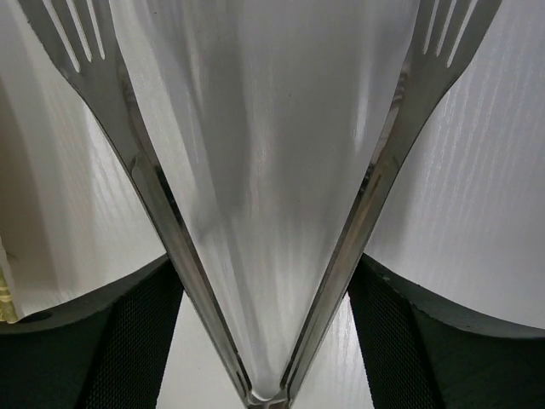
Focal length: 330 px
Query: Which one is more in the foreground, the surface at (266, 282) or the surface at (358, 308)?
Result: surface at (358, 308)
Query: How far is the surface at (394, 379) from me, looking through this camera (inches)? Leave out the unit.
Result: 3.6
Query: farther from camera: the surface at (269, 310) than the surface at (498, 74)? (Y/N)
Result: Y.
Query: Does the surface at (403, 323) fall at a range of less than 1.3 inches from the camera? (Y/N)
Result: N.
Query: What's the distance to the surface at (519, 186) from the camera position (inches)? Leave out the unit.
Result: 4.9
